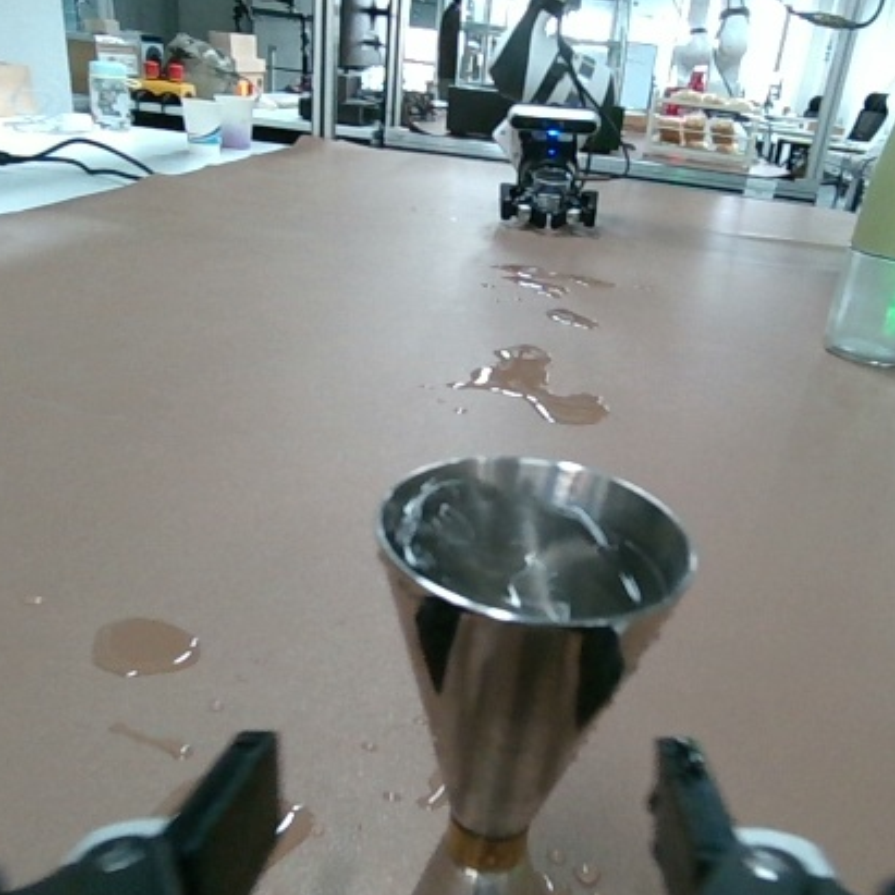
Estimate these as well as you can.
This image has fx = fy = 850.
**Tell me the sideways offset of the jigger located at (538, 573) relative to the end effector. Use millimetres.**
14 right

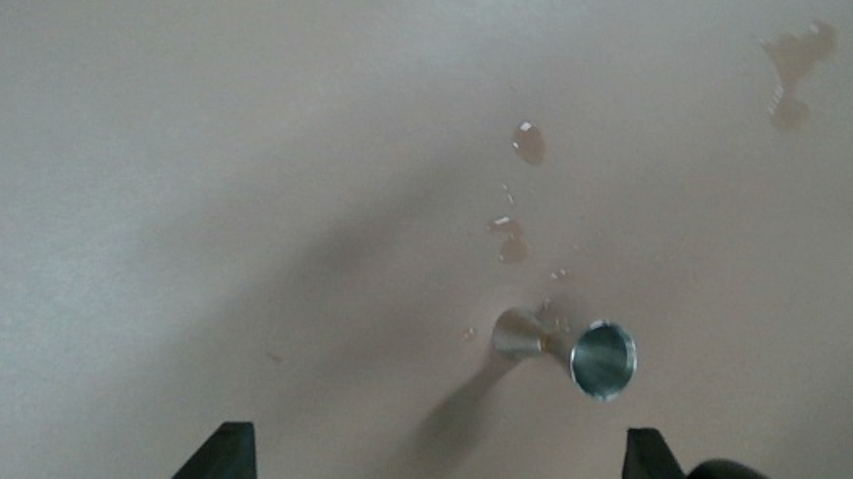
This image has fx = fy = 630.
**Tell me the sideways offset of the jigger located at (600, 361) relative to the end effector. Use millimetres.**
85 right

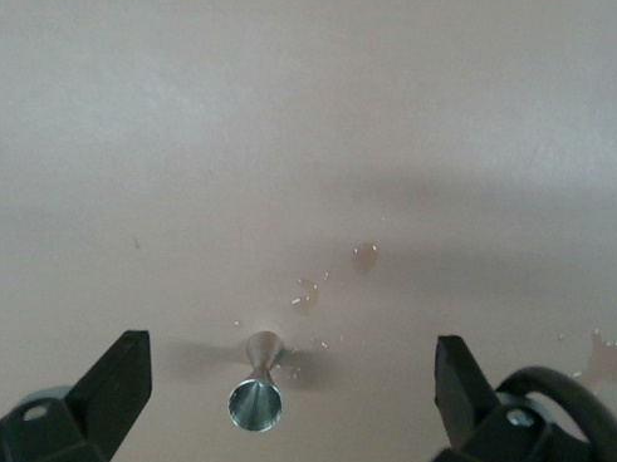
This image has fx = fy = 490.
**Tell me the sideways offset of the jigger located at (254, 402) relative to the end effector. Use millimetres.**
53 left

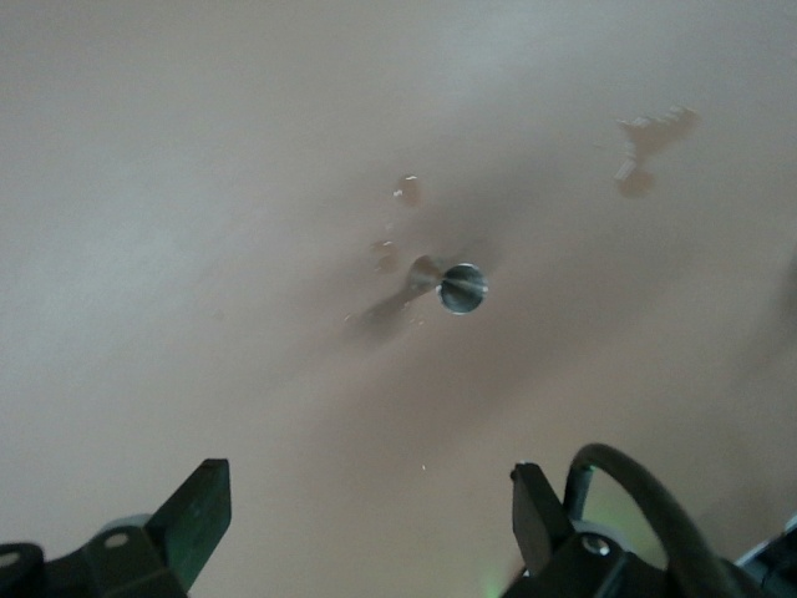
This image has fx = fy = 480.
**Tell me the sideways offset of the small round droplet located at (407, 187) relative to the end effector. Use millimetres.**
16 right

